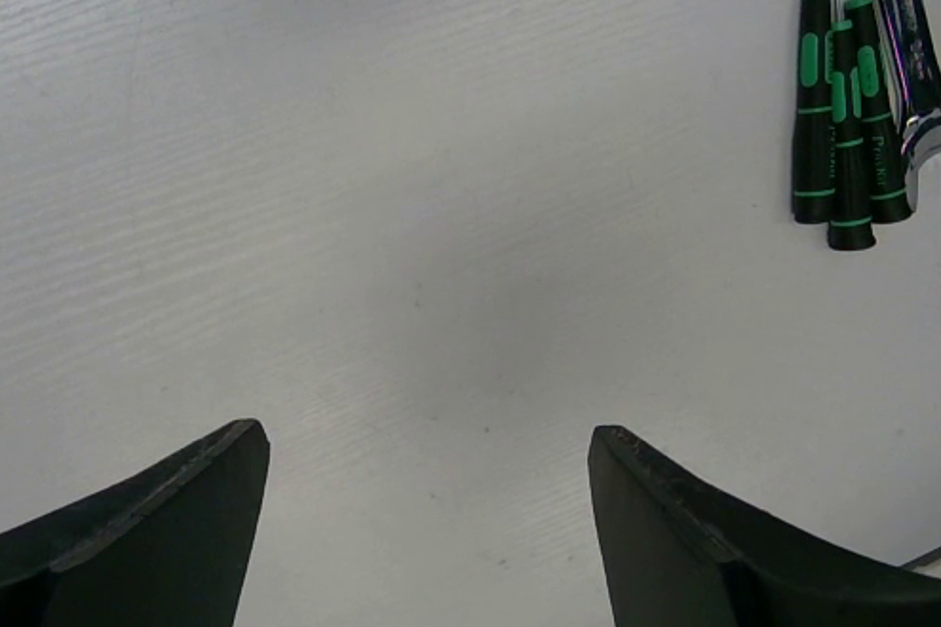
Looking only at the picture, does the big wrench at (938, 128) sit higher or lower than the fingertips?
higher

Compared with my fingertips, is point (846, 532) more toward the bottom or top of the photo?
bottom

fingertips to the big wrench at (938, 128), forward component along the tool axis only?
about 0.208m

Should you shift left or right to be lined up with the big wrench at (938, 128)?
right

